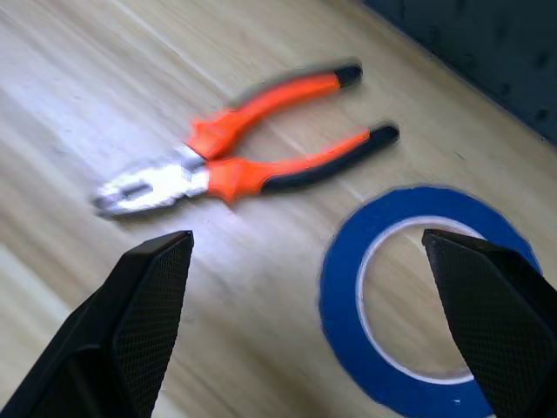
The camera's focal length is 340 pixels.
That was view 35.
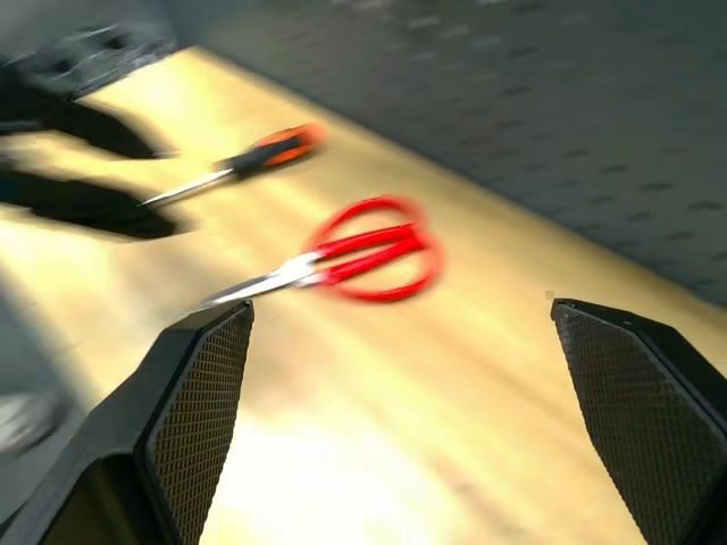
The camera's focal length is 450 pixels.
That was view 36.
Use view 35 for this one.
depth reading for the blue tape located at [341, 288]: 17.3 cm
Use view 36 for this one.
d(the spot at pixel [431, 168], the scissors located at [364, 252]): 10.8 cm
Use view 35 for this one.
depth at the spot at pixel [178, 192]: 17.2 cm
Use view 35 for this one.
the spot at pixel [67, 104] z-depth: 19.4 cm
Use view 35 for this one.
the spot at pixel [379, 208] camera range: 18.8 cm
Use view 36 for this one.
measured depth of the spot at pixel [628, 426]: 7.6 cm
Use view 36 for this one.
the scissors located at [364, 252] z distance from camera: 32.7 cm
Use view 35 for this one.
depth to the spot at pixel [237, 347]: 16.7 cm
